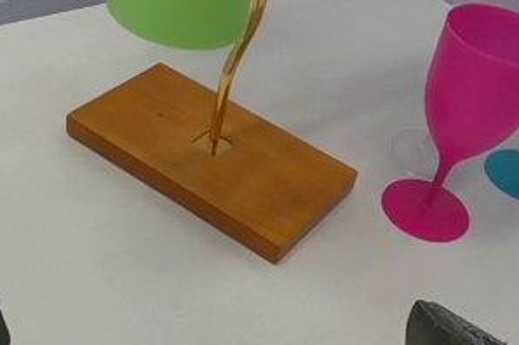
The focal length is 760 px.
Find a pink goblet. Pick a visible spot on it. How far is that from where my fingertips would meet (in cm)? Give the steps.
Where the fingertips would meet: pixel (202, 312), depth ≈ 14.9 cm
Pink goblet: pixel (479, 98), depth ≈ 50.9 cm
Forward = object depth - fingertip depth = 50.9 - 14.9 = 36.0 cm
Right of the fingertips ≈ 17.6 cm
Down from the fingertips ≈ -10.4 cm
Distance = sqrt(forward^2 + right^2 + down^2) = sqrt(36.0^2 + 17.6^2 + (-10.4)^2) = 41.4 cm
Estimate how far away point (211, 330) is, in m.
0.50
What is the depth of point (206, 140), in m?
0.61
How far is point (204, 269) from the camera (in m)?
0.54
